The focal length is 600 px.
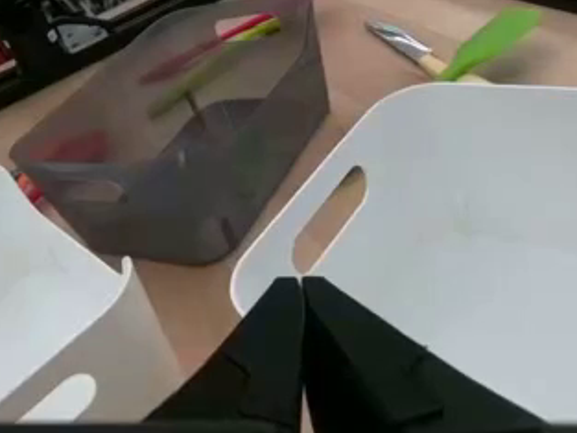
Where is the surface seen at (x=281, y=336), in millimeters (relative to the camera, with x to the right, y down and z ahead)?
(-1, 16, 79)

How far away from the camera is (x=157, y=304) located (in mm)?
327

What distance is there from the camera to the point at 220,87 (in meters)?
0.49

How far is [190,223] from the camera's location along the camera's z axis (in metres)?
0.32

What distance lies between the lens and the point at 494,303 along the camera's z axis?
0.26 m

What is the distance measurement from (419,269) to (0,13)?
56.8 cm

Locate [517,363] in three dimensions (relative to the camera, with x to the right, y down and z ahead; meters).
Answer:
(0.086, 0.056, 0.235)

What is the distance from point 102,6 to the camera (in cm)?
228.3

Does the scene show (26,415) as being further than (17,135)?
No

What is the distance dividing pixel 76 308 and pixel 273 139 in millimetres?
154

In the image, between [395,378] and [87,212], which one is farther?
[87,212]

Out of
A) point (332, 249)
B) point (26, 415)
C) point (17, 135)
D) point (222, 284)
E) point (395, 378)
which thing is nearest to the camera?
point (395, 378)

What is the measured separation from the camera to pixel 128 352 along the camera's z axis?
0.722 feet

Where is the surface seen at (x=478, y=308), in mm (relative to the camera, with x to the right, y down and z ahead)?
(79, 39, 260)

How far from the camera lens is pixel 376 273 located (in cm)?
27.1

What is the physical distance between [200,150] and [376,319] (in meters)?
0.23

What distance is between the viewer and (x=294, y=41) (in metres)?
0.43

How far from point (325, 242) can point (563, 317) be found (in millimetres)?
122

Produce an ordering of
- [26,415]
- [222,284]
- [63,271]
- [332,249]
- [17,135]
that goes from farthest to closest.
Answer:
[17,135] > [63,271] > [222,284] > [332,249] > [26,415]

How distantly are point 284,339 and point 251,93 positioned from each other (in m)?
0.42

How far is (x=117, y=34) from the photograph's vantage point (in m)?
0.69

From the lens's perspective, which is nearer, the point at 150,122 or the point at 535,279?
the point at 535,279

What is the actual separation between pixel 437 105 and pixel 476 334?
9.6 centimetres
